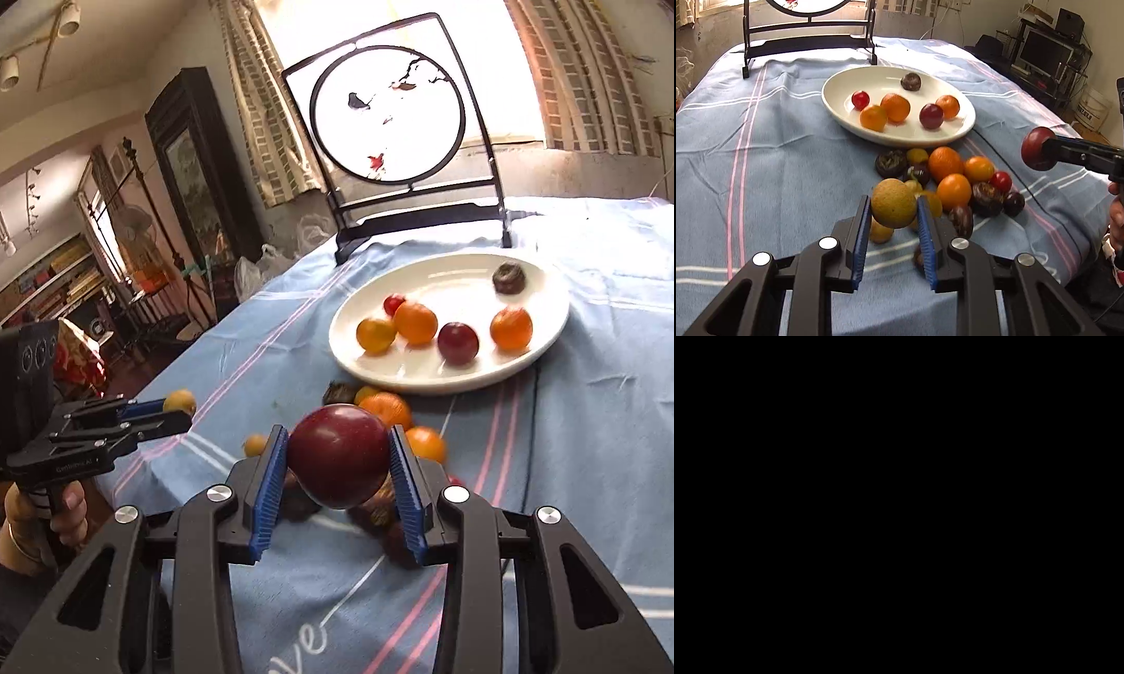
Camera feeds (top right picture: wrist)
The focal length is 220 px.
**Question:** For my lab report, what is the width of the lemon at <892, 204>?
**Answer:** About 2.4 centimeters

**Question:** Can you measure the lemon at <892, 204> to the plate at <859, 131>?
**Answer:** About 16.7 centimeters

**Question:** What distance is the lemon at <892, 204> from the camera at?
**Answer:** About 10.9 centimeters

